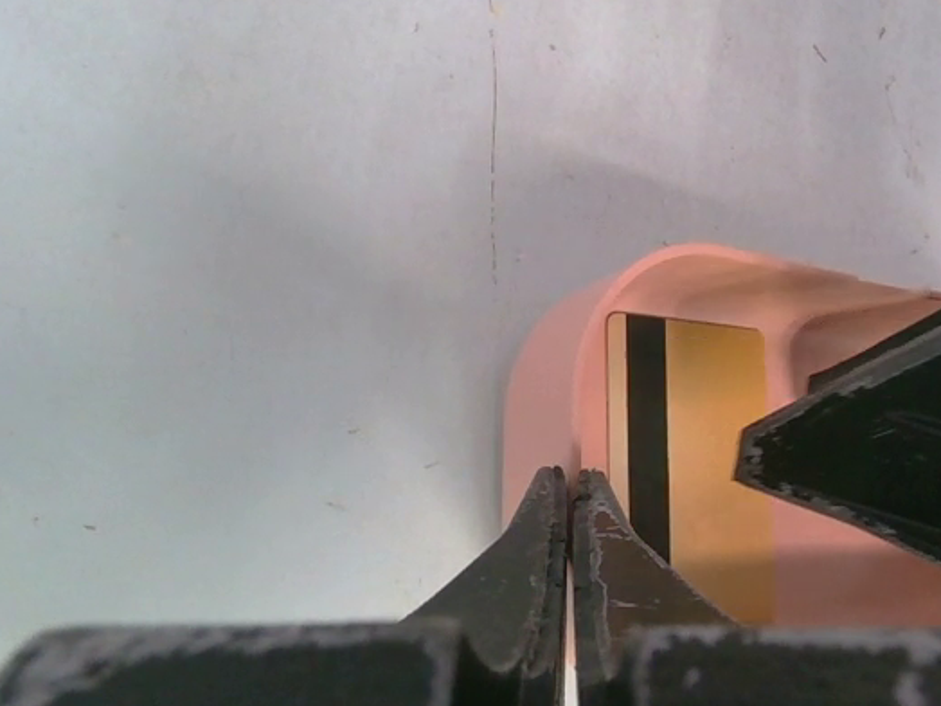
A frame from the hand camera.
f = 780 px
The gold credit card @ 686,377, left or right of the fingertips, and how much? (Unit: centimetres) 3.0 centimetres right
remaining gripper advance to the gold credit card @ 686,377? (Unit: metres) About 0.054 metres
